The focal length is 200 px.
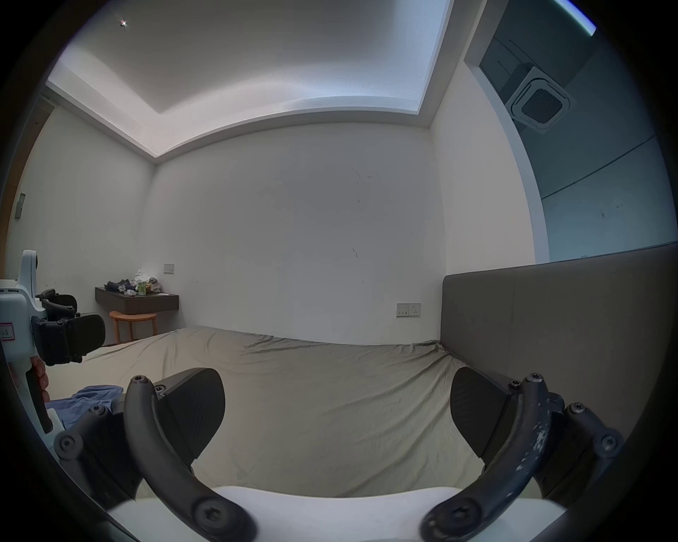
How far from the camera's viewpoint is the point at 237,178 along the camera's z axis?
151.9 cm

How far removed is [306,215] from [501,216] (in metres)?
1.256

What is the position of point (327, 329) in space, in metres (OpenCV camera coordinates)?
(-0.087, 0.414, 1.389)

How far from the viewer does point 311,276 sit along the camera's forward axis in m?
1.420

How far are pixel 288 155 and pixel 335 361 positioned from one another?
162.2 cm

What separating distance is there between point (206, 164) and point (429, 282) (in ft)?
7.683

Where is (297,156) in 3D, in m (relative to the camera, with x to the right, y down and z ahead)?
(-0.351, -0.974, 1.493)

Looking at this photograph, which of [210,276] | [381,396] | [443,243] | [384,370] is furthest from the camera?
[210,276]

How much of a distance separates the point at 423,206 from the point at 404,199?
162 mm

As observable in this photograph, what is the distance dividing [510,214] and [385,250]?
0.866 m

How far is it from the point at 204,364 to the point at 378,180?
64.86 inches

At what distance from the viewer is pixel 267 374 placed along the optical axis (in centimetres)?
80.4

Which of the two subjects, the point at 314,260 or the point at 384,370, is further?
the point at 314,260

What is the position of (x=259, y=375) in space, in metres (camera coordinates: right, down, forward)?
(-0.361, 0.469, 0.777)

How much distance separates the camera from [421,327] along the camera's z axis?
4.386ft

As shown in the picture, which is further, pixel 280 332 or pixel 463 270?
pixel 280 332

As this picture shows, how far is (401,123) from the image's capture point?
143.5 cm

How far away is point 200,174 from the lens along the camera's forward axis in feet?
5.121

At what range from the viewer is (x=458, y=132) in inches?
38.26

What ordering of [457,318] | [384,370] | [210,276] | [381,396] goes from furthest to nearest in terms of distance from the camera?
[210,276], [457,318], [384,370], [381,396]

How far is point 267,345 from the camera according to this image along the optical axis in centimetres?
119.2

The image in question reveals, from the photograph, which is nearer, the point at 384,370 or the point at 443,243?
the point at 384,370

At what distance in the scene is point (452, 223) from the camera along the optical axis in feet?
4.115
